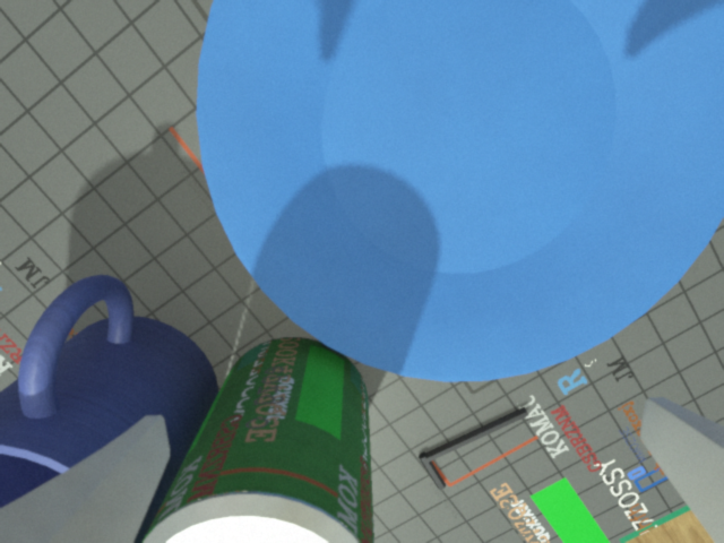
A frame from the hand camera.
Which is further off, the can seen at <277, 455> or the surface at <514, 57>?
the surface at <514, 57>
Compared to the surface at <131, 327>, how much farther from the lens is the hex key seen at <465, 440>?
roughly 0.042 m
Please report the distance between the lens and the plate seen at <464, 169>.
roughly 0.206 m
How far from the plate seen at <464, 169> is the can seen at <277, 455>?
roughly 0.138 m
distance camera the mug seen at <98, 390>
roughly 0.173 m
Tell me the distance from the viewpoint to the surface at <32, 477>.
roughly 0.208 m
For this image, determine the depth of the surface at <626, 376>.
roughly 0.243 m
